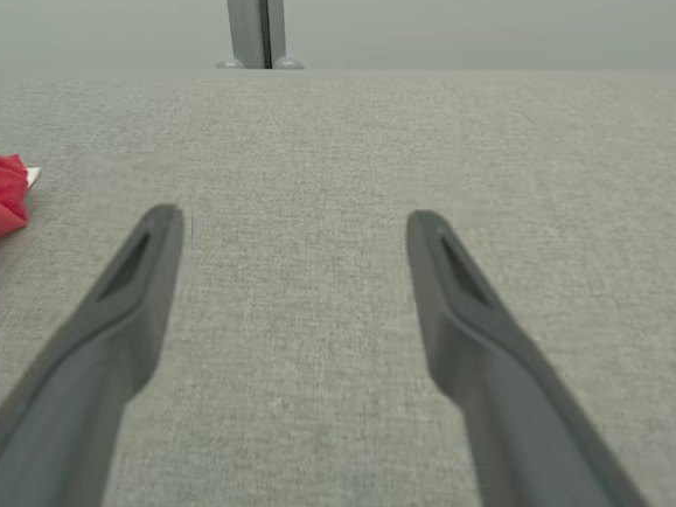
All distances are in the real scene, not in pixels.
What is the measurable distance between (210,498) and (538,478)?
4.48 inches

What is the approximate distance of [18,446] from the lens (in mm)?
62

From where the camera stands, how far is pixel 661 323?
0.205 metres

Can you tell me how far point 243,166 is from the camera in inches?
10.64

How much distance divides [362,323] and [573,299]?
0.252ft

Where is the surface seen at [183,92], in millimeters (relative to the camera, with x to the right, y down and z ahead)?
(-94, -98, 336)

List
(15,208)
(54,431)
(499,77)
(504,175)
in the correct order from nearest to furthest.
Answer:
(54,431), (15,208), (504,175), (499,77)

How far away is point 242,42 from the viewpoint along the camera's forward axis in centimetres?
64.3

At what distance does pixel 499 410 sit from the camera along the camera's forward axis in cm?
7.6

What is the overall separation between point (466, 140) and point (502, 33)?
399mm

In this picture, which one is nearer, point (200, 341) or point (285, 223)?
point (200, 341)

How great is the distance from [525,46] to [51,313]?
59.3cm

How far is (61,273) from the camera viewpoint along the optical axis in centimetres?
21.4

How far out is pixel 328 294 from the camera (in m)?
0.210

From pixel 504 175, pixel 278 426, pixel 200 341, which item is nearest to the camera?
pixel 278 426

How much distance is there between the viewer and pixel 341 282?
0.215m

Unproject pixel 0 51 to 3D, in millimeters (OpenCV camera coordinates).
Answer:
(-419, -249, 658)

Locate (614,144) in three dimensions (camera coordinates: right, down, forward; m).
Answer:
(0.139, -0.055, 0.292)

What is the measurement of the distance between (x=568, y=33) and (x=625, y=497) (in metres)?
0.655

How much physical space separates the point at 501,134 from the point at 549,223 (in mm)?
75

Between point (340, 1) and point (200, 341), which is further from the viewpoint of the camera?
point (340, 1)

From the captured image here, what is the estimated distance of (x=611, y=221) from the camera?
0.245 meters
